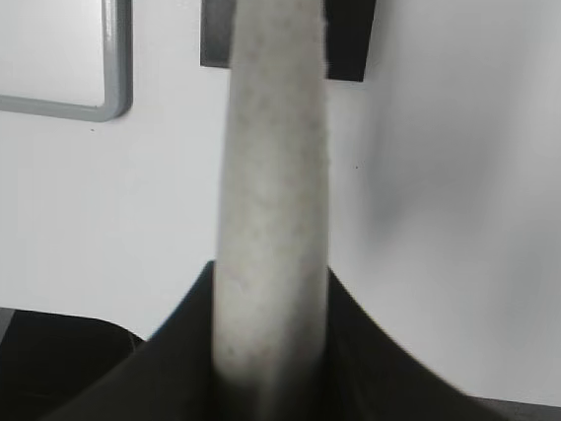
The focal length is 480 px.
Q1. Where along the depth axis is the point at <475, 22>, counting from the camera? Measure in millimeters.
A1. Close to 216 millimeters.

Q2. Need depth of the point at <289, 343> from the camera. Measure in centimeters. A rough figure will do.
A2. Somewhere near 8 centimeters.

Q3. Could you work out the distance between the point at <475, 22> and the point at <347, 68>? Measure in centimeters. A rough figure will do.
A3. It comes to 6 centimeters.

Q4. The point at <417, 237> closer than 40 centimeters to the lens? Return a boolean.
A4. true

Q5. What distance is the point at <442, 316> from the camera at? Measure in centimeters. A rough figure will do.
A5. Somewhere near 28 centimeters.

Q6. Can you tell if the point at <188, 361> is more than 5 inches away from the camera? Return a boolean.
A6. false

